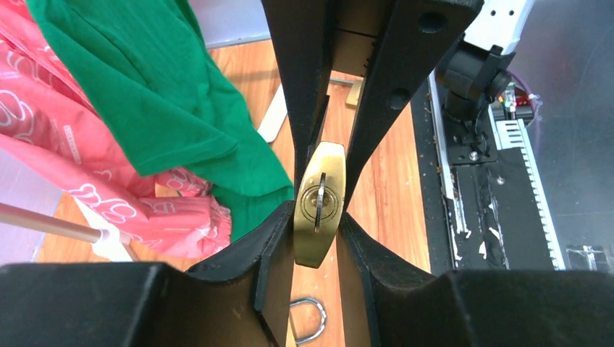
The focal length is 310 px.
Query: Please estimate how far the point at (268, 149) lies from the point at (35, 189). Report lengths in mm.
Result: about 464 millimeters
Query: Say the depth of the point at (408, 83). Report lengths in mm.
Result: about 107 millimeters
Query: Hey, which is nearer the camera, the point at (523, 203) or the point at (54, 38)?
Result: the point at (54, 38)
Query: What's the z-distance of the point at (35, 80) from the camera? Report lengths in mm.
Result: about 273 millimeters
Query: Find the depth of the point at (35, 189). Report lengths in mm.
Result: about 593 millimeters
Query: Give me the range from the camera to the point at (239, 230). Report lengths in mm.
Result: about 510 millimeters
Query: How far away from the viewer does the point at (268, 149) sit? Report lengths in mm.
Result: about 540 millimeters
